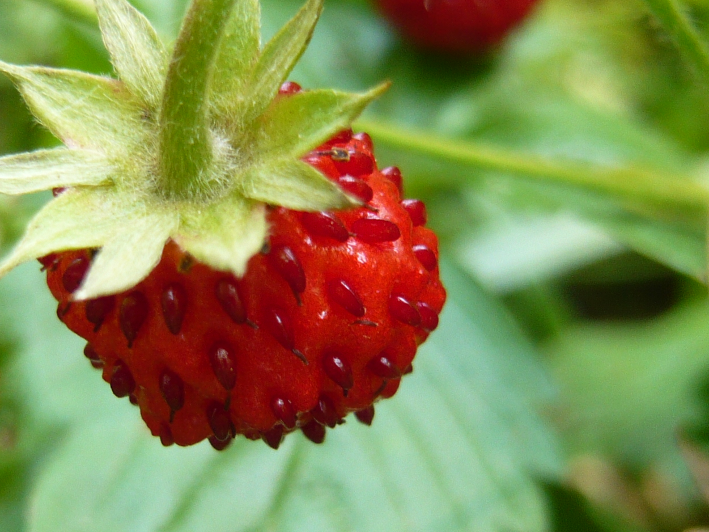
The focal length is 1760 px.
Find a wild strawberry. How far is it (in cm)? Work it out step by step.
Position in the image: (272, 315)
Opposite edges: (105, 378), (434, 256)
Size in the image = sqrt((434 - 105)**2 + (378 - 256)**2) = 351 px
True size ~ 1.1 cm
Distance = focal length * true size / size in the image = 1760 * 1.1 / 351 = 5.5 cm
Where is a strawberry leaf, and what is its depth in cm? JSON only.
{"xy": [290, 524], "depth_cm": 7.5}
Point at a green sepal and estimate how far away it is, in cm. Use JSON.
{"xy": [131, 147], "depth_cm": 5.9}
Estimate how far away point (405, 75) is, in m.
0.10
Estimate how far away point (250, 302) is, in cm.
5.7
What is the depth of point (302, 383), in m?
0.06
